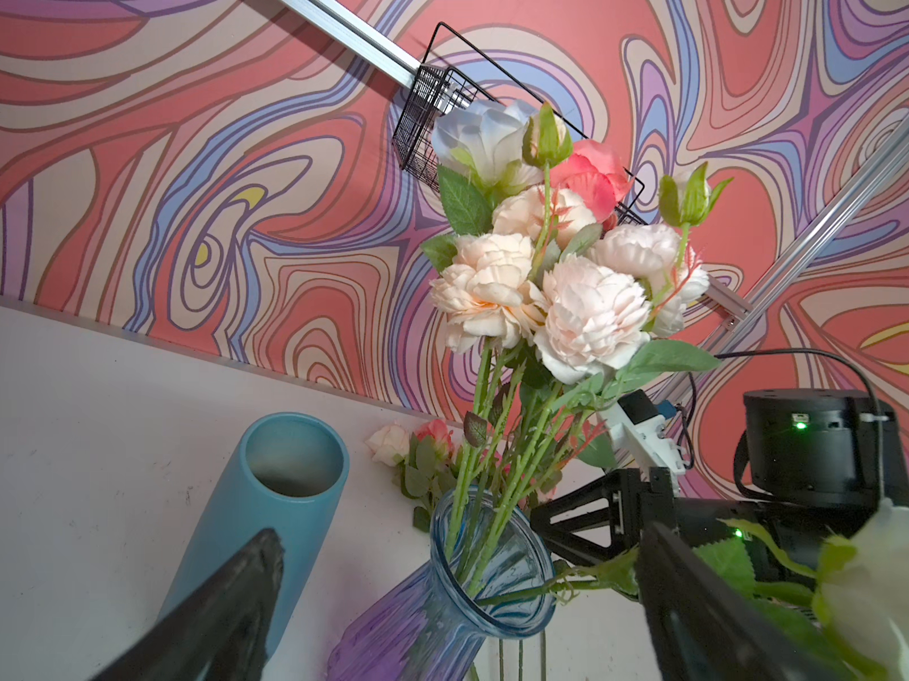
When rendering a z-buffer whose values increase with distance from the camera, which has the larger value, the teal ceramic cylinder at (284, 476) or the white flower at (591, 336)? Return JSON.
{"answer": "the teal ceramic cylinder"}
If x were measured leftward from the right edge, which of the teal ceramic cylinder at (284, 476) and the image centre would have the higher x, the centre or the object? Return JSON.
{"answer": "the object"}
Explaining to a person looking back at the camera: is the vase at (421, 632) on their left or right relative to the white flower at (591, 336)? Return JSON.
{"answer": "right"}
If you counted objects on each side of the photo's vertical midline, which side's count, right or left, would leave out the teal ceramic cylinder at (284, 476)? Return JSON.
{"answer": "right"}
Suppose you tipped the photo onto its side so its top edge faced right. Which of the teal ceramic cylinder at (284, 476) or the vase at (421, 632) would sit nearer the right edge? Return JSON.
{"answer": "the teal ceramic cylinder"}
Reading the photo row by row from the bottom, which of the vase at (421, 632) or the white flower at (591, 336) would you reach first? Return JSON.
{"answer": "the vase"}
